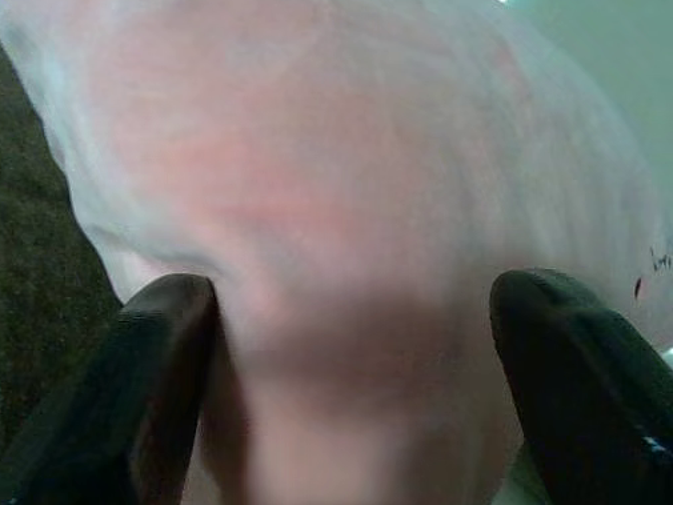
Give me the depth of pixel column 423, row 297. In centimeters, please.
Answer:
9.9 centimeters.
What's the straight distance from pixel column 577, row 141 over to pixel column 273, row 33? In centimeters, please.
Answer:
12.4 centimeters.
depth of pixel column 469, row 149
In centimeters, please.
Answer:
12.4 centimeters.
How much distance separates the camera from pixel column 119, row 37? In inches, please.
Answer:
4.4 inches.
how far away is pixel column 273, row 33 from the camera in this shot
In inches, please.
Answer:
4.3 inches.
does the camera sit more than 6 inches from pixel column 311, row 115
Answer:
Nope.
